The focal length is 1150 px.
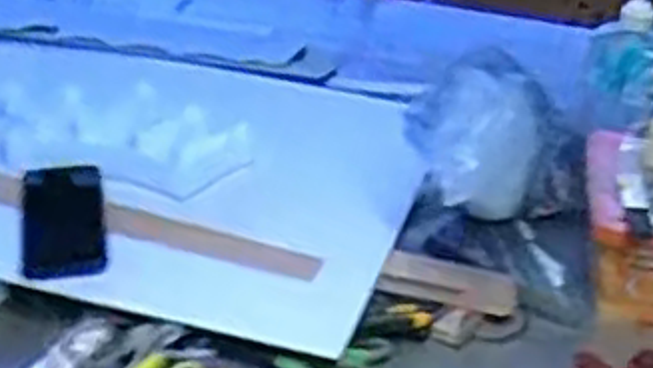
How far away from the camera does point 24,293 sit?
1094 mm

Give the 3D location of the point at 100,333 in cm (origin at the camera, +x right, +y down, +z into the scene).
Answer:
(-20.3, 13.4, 107.2)

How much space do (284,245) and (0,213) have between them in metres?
0.281

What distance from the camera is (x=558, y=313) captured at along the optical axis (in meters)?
1.164

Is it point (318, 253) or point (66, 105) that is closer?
point (318, 253)

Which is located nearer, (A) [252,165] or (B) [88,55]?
(A) [252,165]

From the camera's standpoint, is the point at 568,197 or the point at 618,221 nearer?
the point at 618,221

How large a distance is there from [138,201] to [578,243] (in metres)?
0.461

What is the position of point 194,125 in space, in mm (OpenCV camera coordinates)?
(-144, -65, 1288)

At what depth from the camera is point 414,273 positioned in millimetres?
1145

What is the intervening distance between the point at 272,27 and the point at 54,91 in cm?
42.1

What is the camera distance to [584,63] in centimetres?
125.2

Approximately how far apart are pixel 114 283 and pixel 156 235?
0.060 m

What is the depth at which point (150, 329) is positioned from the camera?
1.062 metres

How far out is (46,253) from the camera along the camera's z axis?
1.138 meters

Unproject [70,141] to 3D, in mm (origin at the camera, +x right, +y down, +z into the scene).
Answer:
(-267, -46, 1240)

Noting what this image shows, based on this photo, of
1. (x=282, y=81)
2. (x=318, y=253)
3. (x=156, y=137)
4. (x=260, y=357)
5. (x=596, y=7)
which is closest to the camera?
(x=260, y=357)

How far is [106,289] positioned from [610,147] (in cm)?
53.8

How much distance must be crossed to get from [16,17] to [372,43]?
48.5cm

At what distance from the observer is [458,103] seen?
106.9 cm

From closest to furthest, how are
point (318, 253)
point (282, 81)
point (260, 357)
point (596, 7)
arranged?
point (260, 357) → point (318, 253) → point (282, 81) → point (596, 7)

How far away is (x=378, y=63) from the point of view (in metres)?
1.604

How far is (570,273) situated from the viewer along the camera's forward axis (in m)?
1.197
